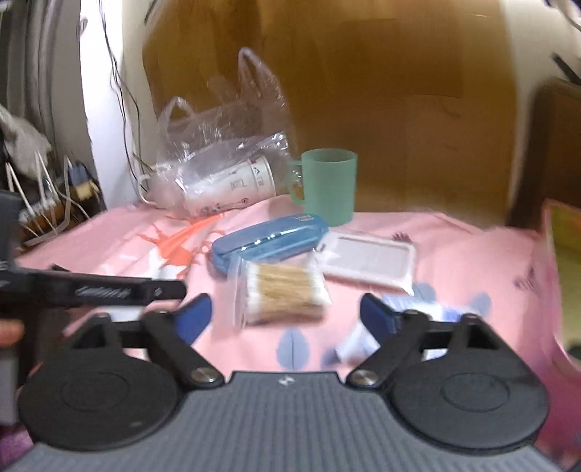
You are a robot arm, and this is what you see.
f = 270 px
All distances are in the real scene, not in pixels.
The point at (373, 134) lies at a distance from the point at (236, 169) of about 23 cm.
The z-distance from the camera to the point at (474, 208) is 36 cm.
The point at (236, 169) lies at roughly 45 cm from the camera.
